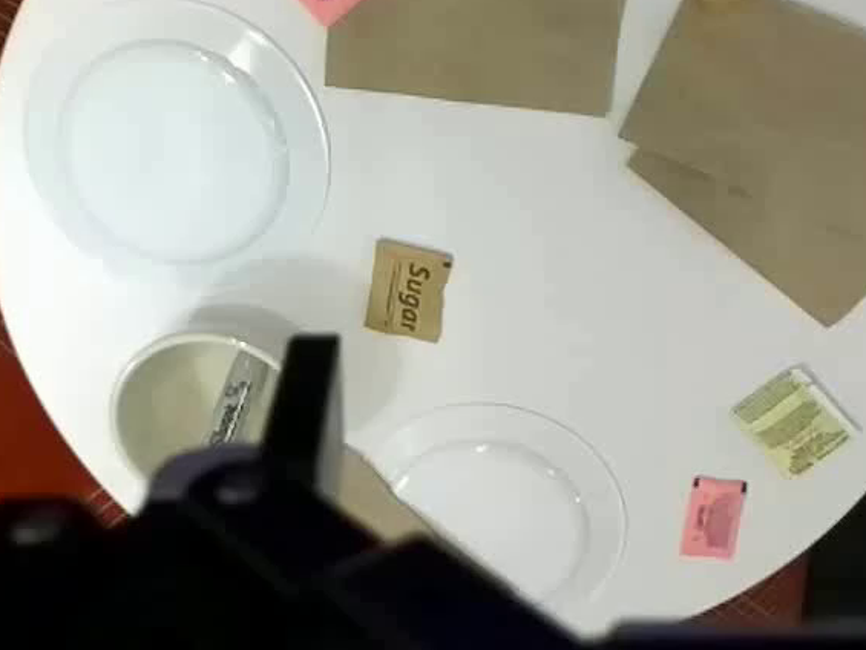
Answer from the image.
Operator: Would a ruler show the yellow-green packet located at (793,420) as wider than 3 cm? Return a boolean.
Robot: True
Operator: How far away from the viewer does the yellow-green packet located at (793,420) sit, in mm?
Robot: Approximately 724 mm
